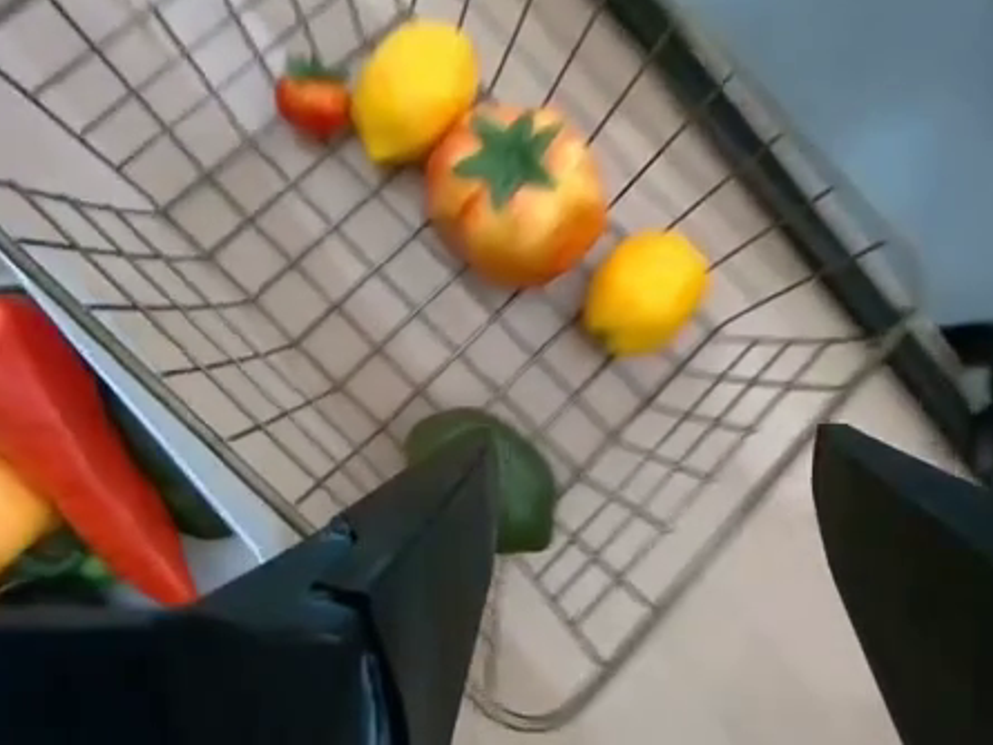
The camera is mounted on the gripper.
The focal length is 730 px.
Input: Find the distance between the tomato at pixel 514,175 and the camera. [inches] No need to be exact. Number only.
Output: 12
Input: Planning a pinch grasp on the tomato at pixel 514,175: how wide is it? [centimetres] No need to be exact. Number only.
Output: 8
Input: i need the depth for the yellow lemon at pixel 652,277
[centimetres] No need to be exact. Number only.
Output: 32
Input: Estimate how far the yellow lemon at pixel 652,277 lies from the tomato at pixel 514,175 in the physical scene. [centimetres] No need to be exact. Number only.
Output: 8
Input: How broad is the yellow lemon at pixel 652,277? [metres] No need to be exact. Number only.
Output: 0.06
